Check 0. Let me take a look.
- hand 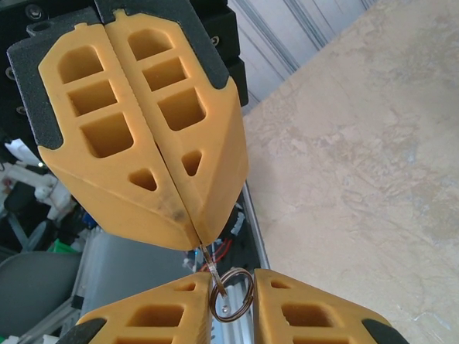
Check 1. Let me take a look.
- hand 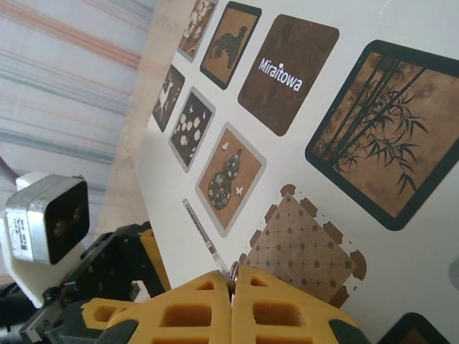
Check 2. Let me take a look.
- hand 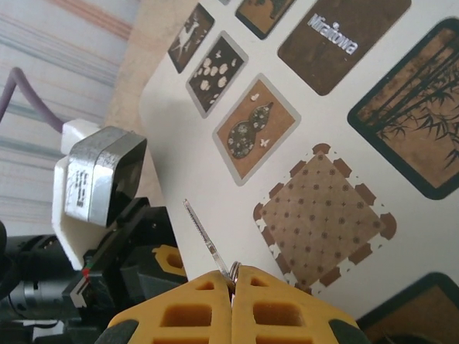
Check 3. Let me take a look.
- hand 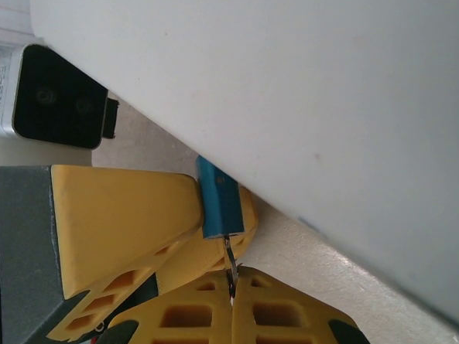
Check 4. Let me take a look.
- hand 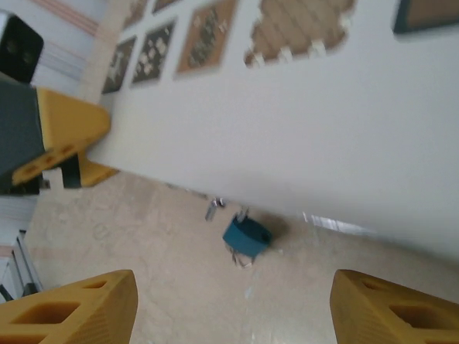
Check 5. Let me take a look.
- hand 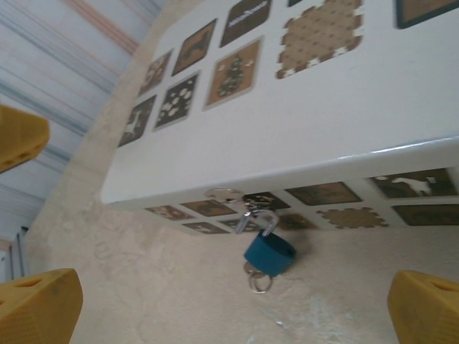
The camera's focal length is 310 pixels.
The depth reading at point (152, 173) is 18 cm.
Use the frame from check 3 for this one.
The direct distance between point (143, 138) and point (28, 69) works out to 13 cm.
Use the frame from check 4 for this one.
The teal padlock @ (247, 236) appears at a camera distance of 17 cm.
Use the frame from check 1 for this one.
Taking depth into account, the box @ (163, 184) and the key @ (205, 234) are 6 cm apart.
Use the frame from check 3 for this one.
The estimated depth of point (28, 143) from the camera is 13 cm.
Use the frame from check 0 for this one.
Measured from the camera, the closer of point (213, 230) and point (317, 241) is point (213, 230).
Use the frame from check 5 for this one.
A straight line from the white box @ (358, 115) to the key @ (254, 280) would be 14 cm long.
